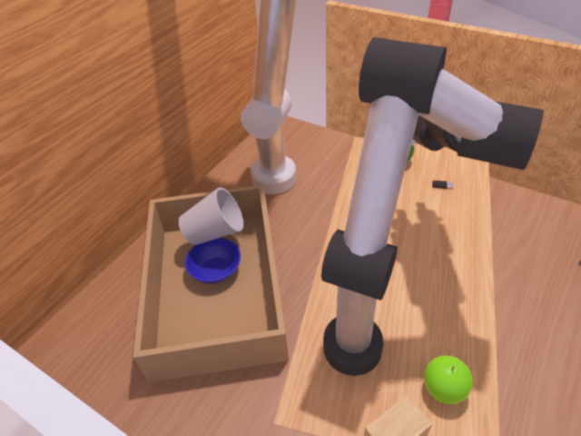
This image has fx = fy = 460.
Q1. Could you estimate how far the bowl near (x=212, y=261) is from the camera? A rough figure will do.
A1. Relative to the camera, the bowl near (x=212, y=261) sits at a depth of 79 cm.

Q2. is the spot at (x=144, y=364) behind the cup near (x=211, y=218) depth-wise
A2. no

Q3. Which is closer to the camera if you compare the spot at (x=286, y=185) and the spot at (x=194, y=265)?
A3. In this photo, of the spot at (x=286, y=185) and the spot at (x=194, y=265), the one closer to the camera is the spot at (x=194, y=265).

